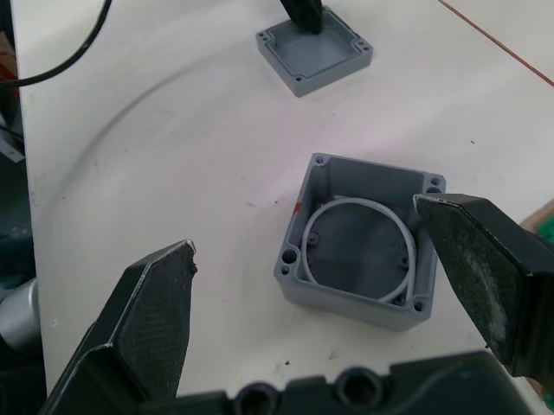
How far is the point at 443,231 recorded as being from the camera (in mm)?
89

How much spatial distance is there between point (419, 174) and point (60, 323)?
21.5 cm

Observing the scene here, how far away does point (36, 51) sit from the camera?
0.969 feet

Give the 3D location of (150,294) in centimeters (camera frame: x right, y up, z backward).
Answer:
(-2.8, -2.0, -7.5)

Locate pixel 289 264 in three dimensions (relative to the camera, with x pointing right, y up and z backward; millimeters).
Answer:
(6, -27, -159)

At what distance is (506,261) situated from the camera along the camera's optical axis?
6.4 cm

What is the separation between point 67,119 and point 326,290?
238mm

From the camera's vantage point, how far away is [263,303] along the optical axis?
18.6cm

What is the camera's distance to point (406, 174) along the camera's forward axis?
6.85 inches

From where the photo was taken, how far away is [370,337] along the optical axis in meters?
0.176

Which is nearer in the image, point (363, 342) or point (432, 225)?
point (432, 225)

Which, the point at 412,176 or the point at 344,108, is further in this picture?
the point at 344,108

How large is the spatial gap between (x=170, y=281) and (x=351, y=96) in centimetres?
22.8

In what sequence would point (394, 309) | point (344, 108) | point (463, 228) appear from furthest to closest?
1. point (344, 108)
2. point (394, 309)
3. point (463, 228)

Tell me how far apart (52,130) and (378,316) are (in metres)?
0.262

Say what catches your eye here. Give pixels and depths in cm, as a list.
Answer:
- lid (313,57): 28.5 cm
- box (359,246): 18.9 cm

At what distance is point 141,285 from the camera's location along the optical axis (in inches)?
2.89

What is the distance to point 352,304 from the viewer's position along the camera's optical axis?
15.4 cm
